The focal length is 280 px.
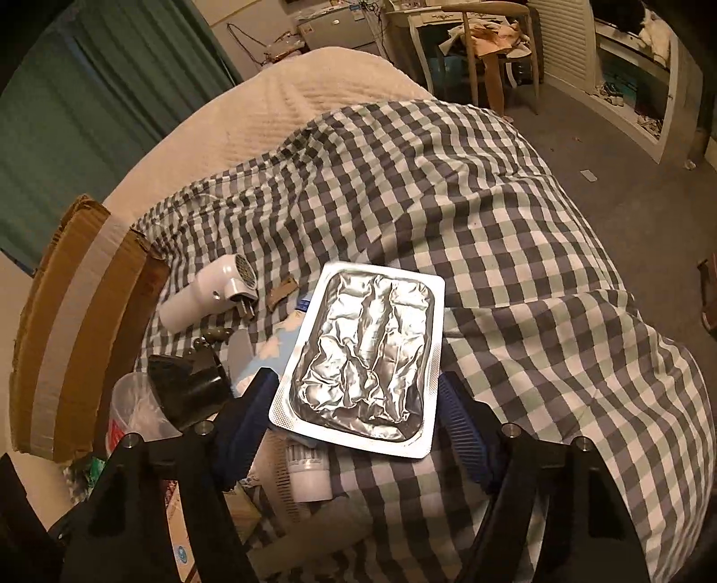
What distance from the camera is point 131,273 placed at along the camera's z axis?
219 mm

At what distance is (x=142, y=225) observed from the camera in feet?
1.016

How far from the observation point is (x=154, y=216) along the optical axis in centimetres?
30.4

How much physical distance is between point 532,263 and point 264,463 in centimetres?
19.6

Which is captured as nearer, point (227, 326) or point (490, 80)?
point (227, 326)

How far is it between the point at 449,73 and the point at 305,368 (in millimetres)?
2089

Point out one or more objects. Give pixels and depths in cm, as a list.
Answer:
- silver foil blister tray [365,354]: 11.9 cm
- grey-and-white checked blanket [516,251]: 14.3 cm

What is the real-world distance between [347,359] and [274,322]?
99 millimetres

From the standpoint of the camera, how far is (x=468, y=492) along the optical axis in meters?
0.088

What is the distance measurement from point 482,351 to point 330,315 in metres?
0.078

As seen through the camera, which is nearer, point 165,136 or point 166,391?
point 166,391

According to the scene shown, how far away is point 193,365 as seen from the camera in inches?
5.78

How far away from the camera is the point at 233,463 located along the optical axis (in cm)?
6.6

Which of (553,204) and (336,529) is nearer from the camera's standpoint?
(336,529)

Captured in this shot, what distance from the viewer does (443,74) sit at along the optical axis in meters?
1.332

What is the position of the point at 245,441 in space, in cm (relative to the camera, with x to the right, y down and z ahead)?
(-3.7, 4.6, 7.6)

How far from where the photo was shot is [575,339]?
0.352ft

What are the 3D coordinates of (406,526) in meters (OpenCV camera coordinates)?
(0.021, 0.097, 0.088)
